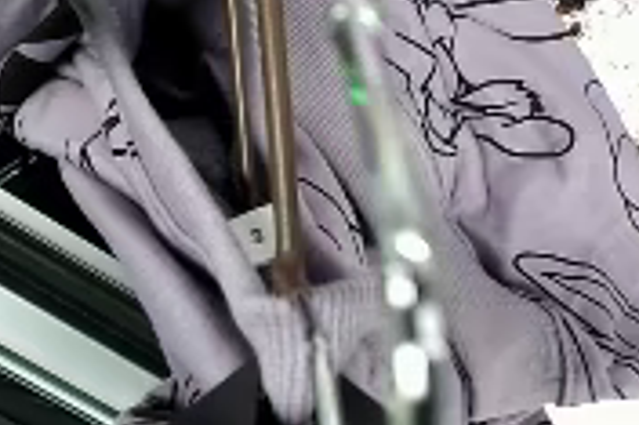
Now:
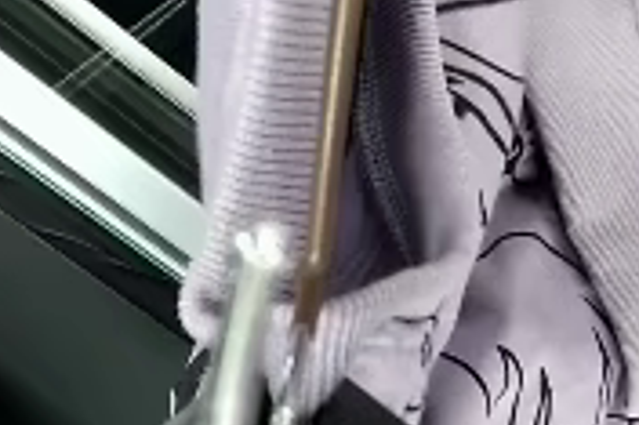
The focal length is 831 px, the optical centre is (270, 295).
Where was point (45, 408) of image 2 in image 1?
out of view
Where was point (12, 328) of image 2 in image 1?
out of view
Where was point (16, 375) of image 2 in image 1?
out of view
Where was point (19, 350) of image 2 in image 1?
out of view
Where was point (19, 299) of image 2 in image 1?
out of view
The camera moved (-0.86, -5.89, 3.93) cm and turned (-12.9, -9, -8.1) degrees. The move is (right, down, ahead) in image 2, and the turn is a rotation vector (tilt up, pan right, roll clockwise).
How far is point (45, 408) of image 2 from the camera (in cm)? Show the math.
In image 1: out of view, so can't triangulate
Depth ≈ 43.6 cm
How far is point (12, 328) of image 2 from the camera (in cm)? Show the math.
In image 1: out of view, so can't triangulate
Depth ≈ 41.4 cm
